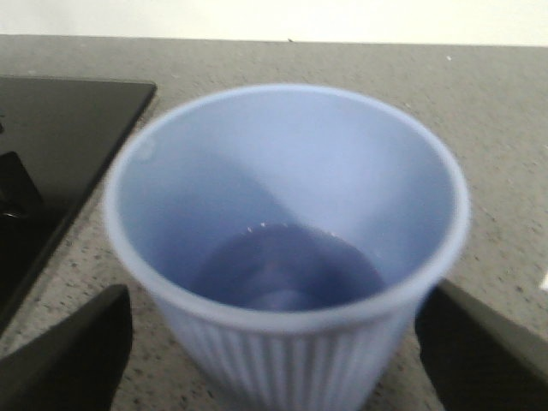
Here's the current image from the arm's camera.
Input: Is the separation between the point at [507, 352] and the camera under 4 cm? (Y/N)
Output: N
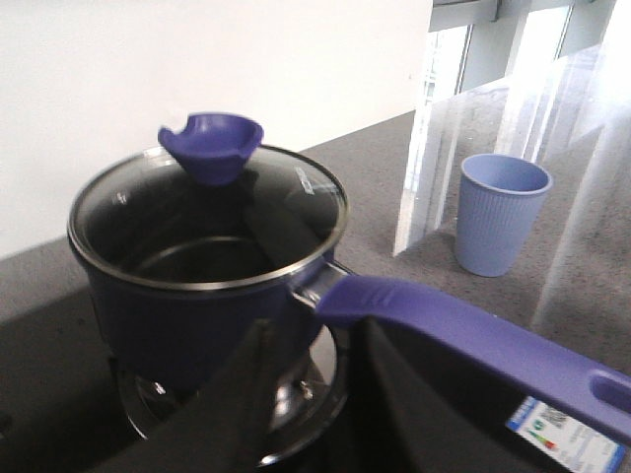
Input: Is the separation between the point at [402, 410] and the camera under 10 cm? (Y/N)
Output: Y
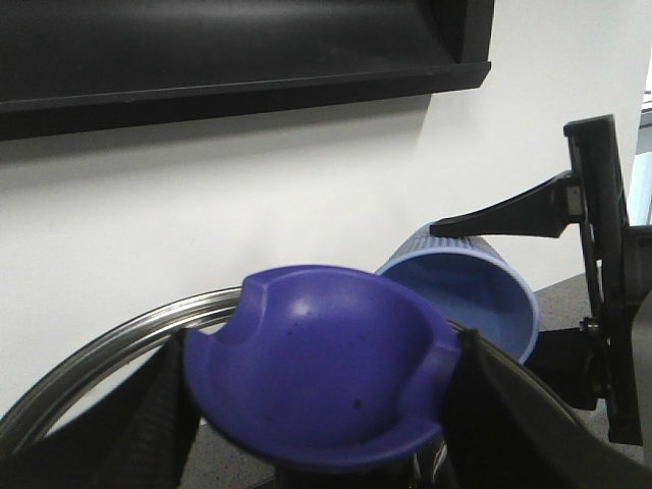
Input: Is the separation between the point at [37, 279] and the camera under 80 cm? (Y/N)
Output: Y
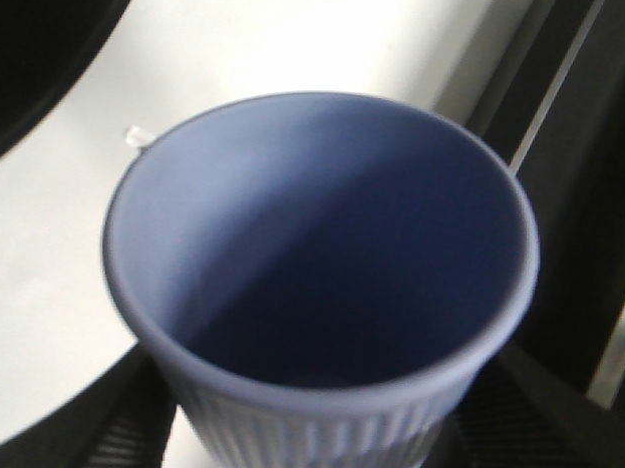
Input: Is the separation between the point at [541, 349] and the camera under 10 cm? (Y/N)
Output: N
